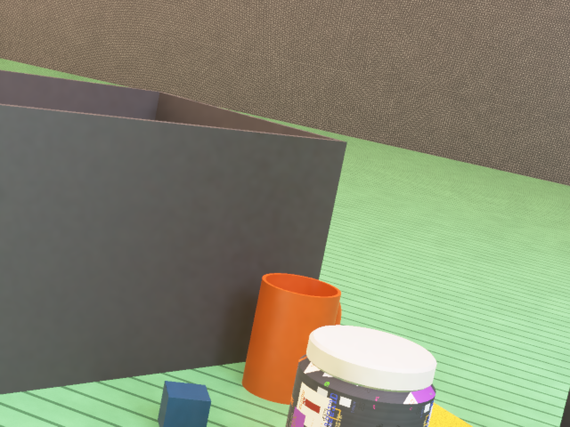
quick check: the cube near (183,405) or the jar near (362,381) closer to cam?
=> The jar.
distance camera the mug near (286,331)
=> 81.1 cm.
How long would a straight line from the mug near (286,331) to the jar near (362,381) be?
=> 25.1 cm.
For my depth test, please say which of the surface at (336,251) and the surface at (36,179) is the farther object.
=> The surface at (336,251).
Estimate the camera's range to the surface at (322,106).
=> 409.2 cm.
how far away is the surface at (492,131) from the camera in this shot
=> 383.4 cm.
